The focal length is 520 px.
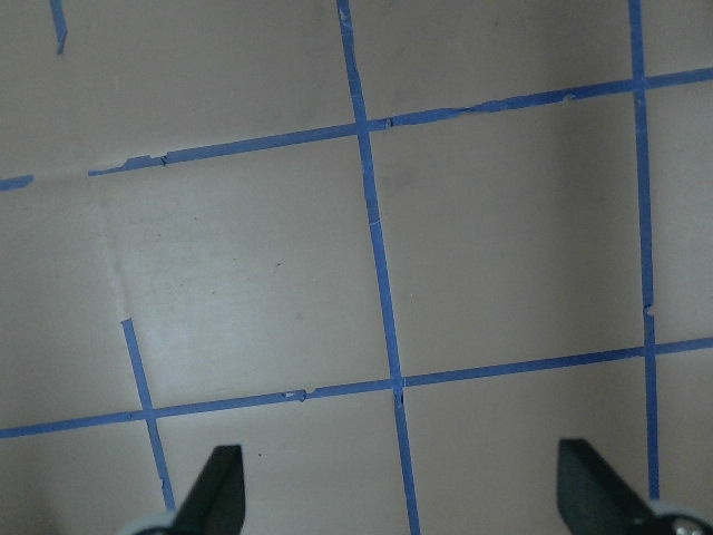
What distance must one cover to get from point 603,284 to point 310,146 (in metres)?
0.29

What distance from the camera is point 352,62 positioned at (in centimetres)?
44.1

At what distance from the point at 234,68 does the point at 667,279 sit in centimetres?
42.9

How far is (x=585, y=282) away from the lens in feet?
1.55

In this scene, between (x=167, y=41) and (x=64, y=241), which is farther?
(x=64, y=241)

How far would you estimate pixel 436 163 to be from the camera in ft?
1.50

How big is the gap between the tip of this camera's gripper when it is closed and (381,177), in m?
0.33

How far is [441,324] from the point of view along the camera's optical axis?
48.5 cm

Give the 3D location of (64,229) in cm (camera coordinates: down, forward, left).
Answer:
(-3.6, 47.7, 27.2)

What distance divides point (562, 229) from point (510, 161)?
0.253ft

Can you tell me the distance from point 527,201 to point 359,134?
0.525 feet

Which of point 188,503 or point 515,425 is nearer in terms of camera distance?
point 188,503

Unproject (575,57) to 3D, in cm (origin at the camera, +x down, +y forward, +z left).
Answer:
(-17.7, 43.5, -18.2)

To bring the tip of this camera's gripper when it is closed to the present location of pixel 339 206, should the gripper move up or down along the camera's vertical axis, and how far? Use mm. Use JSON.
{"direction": "up", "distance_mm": 112}

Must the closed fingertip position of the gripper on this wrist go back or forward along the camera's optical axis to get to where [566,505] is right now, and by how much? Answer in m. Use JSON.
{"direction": "back", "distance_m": 0.021}

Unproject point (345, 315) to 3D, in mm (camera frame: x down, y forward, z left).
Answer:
(45, 486, 12)

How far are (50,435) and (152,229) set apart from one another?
242 mm

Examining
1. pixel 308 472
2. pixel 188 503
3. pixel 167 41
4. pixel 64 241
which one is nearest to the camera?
pixel 188 503

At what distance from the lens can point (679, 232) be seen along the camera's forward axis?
1.513 ft

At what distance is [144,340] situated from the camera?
1.629 feet

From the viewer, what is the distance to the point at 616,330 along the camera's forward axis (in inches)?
18.93

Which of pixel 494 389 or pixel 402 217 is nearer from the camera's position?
pixel 402 217

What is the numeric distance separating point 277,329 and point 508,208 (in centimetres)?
23.9

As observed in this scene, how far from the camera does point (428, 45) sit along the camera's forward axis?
17.18 inches

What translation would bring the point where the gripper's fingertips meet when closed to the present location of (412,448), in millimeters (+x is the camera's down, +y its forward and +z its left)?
(121, 351, -41)

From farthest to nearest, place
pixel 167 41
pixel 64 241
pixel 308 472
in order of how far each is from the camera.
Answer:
pixel 308 472
pixel 64 241
pixel 167 41

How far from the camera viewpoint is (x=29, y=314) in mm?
495
